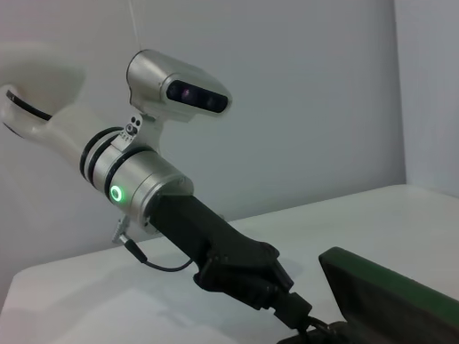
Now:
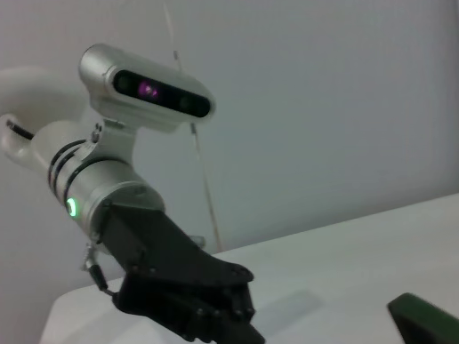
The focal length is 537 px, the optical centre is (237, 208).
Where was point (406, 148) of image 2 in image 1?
[345, 144]
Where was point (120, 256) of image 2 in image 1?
moved
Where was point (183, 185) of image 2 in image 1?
hidden
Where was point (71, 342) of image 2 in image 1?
[35, 307]
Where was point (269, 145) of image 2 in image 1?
[222, 135]
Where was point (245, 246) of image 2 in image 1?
hidden
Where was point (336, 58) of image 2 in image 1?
[284, 58]
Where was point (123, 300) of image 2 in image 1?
moved
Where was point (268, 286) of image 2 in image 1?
hidden
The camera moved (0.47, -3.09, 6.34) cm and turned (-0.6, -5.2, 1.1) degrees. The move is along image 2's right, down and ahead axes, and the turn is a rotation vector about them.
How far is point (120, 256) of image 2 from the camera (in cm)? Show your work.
Same point in image 1: it moved, so can't triangulate
Depth by eye: about 36.1 cm
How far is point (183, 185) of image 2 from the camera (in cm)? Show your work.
Same point in image 1: hidden, so can't triangulate
Depth by eye: about 72.3 cm
